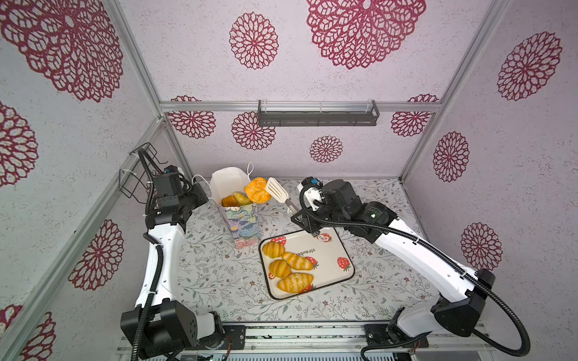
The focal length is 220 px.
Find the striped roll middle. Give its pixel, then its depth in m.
(301, 263), 0.892 m
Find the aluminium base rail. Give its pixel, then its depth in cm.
(347, 342), 76.5 cm
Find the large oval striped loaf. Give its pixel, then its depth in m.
(295, 282), 0.832 m
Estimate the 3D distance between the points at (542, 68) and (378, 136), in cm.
54.7
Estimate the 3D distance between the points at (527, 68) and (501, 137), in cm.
19.1
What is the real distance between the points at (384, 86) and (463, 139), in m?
0.367
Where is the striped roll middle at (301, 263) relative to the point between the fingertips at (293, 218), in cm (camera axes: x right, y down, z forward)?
3.7, 19.4, 19.6
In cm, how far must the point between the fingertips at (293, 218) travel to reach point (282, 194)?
8.2
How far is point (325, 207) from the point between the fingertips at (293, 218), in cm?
12.9
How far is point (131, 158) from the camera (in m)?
0.789
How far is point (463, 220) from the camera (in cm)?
87.2
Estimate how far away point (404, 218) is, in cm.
107.6
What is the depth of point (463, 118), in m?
0.865
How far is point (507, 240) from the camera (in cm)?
69.9
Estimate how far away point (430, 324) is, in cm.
53.6
